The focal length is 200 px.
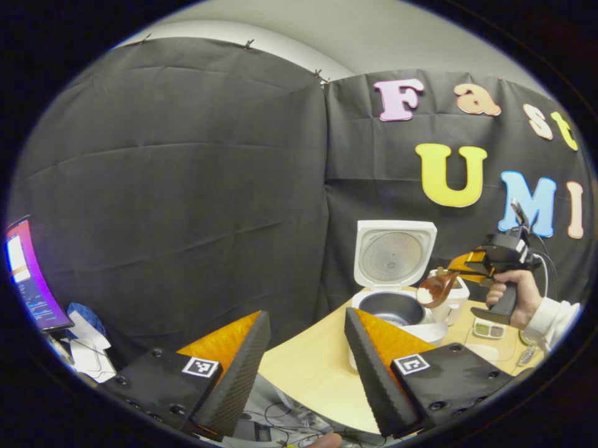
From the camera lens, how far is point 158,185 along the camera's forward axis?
0.558 m

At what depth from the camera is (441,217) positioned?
0.802m

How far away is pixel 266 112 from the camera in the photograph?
0.838 m

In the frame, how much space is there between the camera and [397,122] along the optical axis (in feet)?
2.879

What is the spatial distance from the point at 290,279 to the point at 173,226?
703 mm

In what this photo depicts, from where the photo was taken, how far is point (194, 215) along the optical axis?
0.675 metres

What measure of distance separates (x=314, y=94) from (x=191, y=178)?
1.040 metres

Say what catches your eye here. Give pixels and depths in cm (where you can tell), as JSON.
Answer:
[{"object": "wooden spoon", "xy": [435, 289]}, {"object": "lit screen", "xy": [29, 274]}, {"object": "wooden table", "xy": [309, 367], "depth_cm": 44.3}, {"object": "small divided dish", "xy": [489, 328]}, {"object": "white rice cooker", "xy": [389, 305], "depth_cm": 58.8}]

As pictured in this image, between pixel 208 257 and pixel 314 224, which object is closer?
pixel 208 257

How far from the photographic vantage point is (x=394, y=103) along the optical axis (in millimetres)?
857

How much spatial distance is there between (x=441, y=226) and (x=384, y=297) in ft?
1.775

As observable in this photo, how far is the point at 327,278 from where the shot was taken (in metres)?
1.309

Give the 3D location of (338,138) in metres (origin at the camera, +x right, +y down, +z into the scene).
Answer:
(0.251, -0.625, 1.153)

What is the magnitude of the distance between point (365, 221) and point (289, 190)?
531 millimetres

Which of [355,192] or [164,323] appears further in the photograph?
[355,192]

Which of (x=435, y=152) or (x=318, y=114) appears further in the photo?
(x=318, y=114)

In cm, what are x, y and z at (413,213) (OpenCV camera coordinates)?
(59.3, -6.3, 91.4)

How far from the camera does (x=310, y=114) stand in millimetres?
1062
